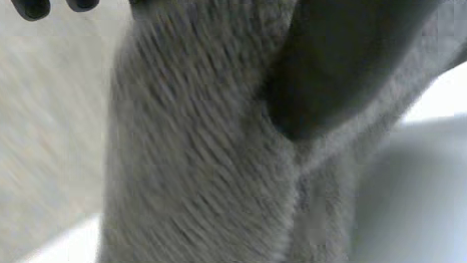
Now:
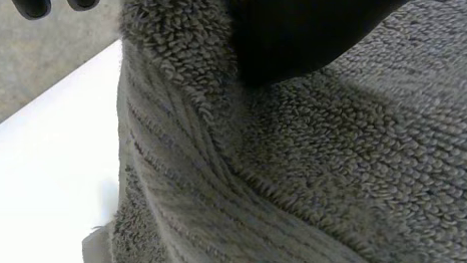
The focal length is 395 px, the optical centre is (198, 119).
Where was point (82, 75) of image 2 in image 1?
out of view
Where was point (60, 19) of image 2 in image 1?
out of view
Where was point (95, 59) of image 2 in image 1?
out of view
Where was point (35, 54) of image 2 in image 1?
out of view
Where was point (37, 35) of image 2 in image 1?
out of view
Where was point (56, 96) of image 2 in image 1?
out of view
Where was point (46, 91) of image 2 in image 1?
out of view
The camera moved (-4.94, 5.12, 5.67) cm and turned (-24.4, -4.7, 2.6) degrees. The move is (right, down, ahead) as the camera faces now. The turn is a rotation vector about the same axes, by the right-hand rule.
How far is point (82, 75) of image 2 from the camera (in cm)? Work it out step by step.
In image 1: out of view, so can't triangulate
Estimated depth ≈ 54.0 cm
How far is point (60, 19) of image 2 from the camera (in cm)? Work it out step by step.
In image 1: out of view, so can't triangulate
Estimated depth ≈ 55.5 cm
